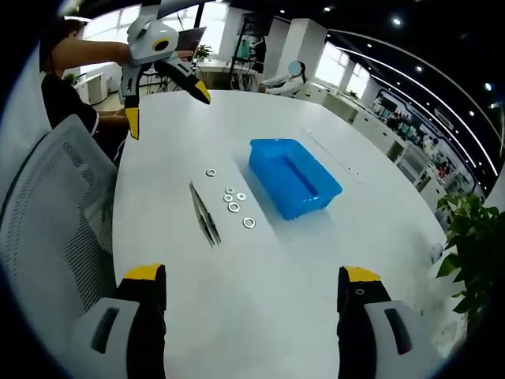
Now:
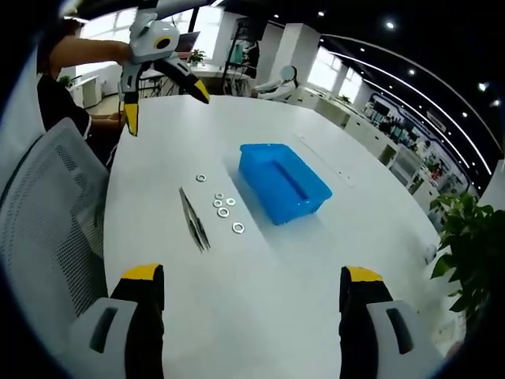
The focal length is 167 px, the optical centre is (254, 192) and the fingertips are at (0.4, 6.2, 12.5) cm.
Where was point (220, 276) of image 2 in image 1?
[230, 272]
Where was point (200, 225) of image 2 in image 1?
[210, 220]
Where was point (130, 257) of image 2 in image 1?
[138, 253]
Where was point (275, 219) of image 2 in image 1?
[286, 215]
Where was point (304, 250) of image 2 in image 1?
[313, 246]
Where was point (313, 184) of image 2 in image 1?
[323, 180]
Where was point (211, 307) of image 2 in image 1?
[219, 303]
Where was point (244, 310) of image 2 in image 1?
[252, 306]
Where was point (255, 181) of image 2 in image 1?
[265, 177]
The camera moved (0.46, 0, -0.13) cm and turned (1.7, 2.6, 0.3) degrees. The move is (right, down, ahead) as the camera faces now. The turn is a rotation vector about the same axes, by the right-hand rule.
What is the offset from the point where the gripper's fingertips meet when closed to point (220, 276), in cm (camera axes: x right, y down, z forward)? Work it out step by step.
Match in image 1: (230, 272)
Lens distortion: small
Corrected for the turn = (230, 272) rotated by (-1.7, -2.6, -0.3) degrees = (222, 279)
Shift in y = 279 − 276 = 3 px, too small to triangulate
Depth ≈ 18.7 cm
Right of the camera ≈ -4.2 cm
Down from the camera ≈ 10.5 cm
From the fingertips = (right, down, depth) − fingertips = (-4.2, 10.5, 18.7) − (0.4, 6.2, 12.5) = (-4.6, 4.3, 6.2) cm
Between the fingers? no
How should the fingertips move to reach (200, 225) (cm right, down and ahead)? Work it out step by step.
Match in image 1: (210, 220)
Lens distortion: small
Corrected for the turn = (210, 220) rotated by (-1.7, -2.6, -0.3) degrees = (202, 226)
Shift in x = 202 − 200 = 2 px, too small to triangulate
Depth ≈ 23.0 cm
Right of the camera ≈ -7.9 cm
Down from the camera ≈ 4.7 cm
From the fingertips = (right, down, depth) − fingertips = (-7.9, 4.7, 23.0) − (0.4, 6.2, 12.5) = (-8.3, -1.5, 10.5) cm
Between the fingers? no
